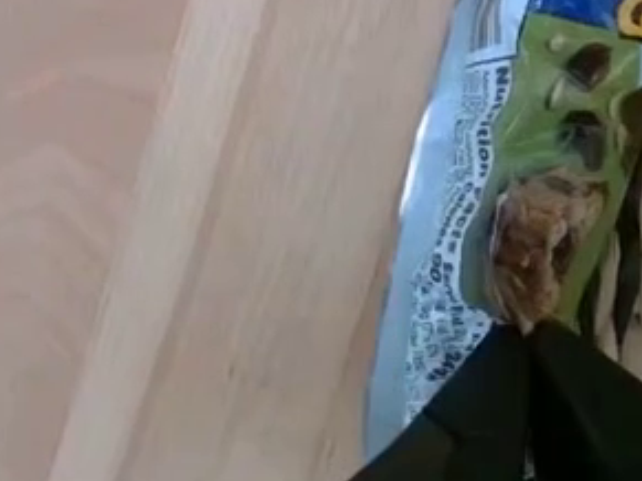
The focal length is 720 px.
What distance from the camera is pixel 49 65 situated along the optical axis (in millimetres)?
137

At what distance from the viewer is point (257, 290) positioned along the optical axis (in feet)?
0.430

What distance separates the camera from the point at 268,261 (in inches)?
5.15

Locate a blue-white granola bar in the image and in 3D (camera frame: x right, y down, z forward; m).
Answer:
[550, 71], at (0.034, -0.025, 0.101)

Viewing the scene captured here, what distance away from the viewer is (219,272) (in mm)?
132

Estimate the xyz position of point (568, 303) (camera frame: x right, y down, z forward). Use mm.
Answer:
(37, 10, 104)

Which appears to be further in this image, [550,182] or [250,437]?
[250,437]

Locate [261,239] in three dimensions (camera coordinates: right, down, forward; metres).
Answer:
(-0.010, 0.000, 0.131)

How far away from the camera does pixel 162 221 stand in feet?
0.439

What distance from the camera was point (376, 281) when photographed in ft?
0.418

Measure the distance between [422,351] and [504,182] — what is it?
0.093 ft

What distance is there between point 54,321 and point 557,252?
91mm

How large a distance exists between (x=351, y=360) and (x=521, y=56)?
6.0 centimetres

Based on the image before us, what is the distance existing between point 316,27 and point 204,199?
0.120 feet

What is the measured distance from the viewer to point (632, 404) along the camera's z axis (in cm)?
7.2

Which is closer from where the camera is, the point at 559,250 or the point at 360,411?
the point at 559,250

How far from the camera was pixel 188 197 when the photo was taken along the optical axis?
13.3 centimetres
